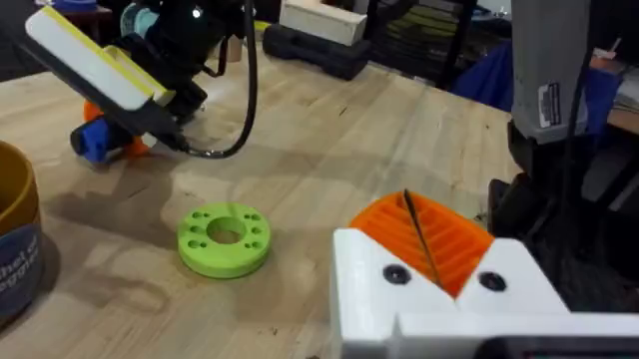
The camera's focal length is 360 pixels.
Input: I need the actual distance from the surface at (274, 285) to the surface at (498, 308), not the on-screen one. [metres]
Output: 0.255 metres
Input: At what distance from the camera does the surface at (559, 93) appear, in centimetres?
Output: 35.7 centimetres
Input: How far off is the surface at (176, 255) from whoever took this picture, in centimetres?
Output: 33.7 centimetres
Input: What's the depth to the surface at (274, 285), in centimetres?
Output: 33.3 centimetres
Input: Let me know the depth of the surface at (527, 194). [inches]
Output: 16.4 inches
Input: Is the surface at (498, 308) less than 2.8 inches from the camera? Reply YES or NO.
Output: NO
